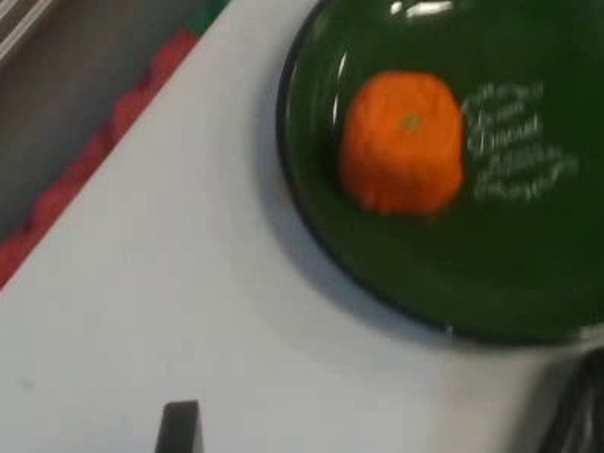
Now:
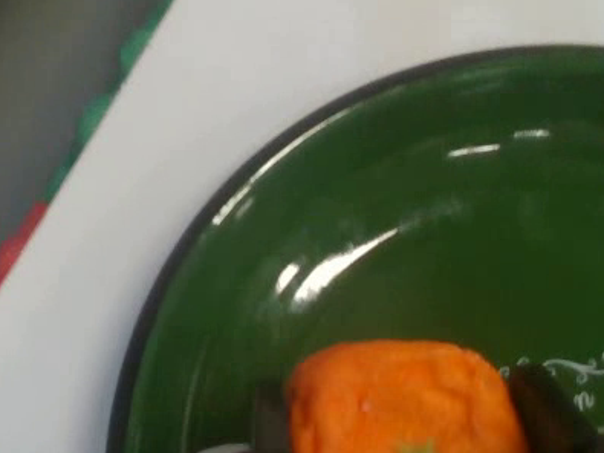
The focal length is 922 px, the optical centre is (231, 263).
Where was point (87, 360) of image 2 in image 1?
[257, 55]
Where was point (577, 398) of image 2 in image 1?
[512, 101]
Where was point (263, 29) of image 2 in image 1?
out of view
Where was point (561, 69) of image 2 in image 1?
out of view
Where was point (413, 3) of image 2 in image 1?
out of view
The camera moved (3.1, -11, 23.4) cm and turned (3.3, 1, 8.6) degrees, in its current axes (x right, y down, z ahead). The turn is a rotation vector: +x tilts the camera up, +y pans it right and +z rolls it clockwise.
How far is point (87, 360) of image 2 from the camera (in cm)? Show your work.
In image 1: (257, 55)
Lens distortion: small
Without the rotation = (257, 55) rotated by (-3.3, -1, -8.6) degrees = (214, 110)
Shift in y = 110 - 360 = -250 px
Pixels from centre = 110 - 263 = -153 px
Depth = (focal length × move down - pixels from centre × move ahead) / shift = (922 × (-11) - (-153) × 23.4) / (-250) = (-10142 - (-3580.2)) / (-250) = -6561.8 / (-250) = 26.2 cm
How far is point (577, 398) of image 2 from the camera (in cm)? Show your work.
In image 1: (512, 101)
Lens distortion: small
Without the rotation = (512, 101) rotated by (-3.3, -1, -8.6) degrees = (469, 117)
Shift in y = 117 - 398 = -281 px
Pixels from centre = 117 - 263 = -146 px
Depth = (focal length × move down - pixels from centre × move ahead) / shift = (922 × (-11) - (-146) × 23.4) / (-281) = (-10142 - (-3416.4)) / (-281) = -6725.6 / (-281) = 23.9 cm
